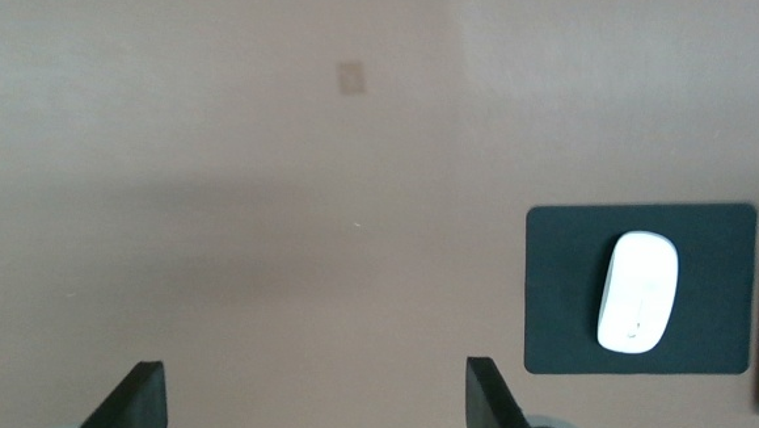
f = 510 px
The mouse lies to the gripper's right.
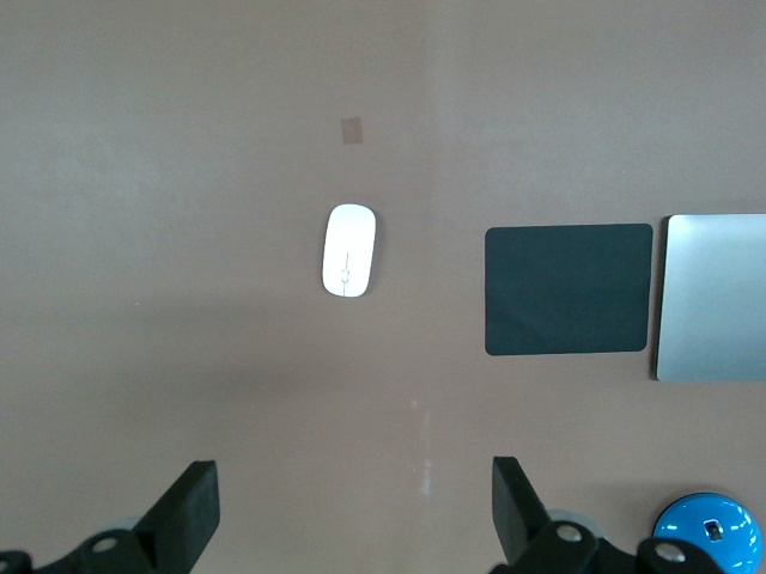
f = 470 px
The mouse lies to the gripper's left.
